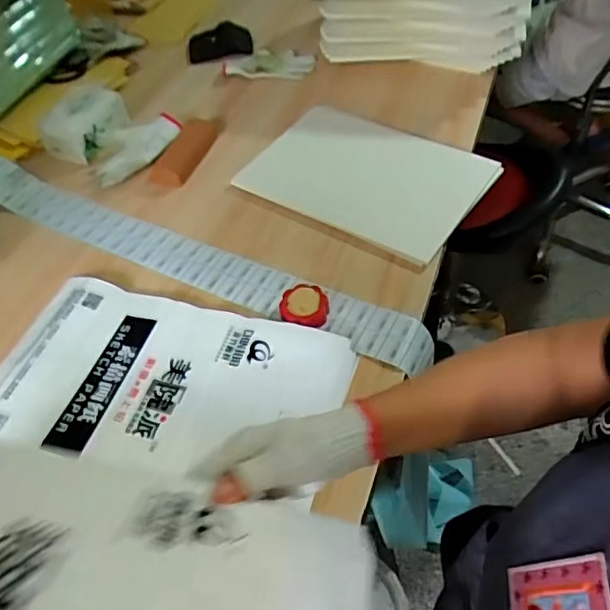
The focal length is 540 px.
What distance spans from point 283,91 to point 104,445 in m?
0.85

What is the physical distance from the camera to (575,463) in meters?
0.32

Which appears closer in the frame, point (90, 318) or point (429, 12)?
point (90, 318)

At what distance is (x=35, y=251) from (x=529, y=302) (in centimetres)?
150.5

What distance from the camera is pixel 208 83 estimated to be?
1.17 m

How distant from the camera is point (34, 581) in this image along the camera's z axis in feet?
0.88

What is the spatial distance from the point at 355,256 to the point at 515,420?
1.419 ft

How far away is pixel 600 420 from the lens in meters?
0.31

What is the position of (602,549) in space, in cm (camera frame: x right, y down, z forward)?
(14.8, 12.2, 26.7)

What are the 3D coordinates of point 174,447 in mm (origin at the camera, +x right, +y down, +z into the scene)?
(-151, 166, 620)

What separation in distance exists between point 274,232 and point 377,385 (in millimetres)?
349

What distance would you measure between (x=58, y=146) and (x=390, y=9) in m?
0.68

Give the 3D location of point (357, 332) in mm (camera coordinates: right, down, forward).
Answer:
(69, 36, 708)

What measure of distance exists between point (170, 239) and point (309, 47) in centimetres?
75.6

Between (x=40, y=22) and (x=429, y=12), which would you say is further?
(x=40, y=22)

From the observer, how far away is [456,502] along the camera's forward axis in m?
1.33

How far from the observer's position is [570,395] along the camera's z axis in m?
0.42

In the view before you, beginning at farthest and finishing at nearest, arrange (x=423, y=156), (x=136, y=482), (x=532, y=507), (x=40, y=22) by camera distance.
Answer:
(x=40, y=22), (x=423, y=156), (x=136, y=482), (x=532, y=507)

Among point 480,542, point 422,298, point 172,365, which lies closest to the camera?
point 480,542

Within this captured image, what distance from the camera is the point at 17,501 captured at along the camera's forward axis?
0.33m

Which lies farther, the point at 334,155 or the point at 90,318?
the point at 334,155

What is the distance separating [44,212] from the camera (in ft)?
3.02

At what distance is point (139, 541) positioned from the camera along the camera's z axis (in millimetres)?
328
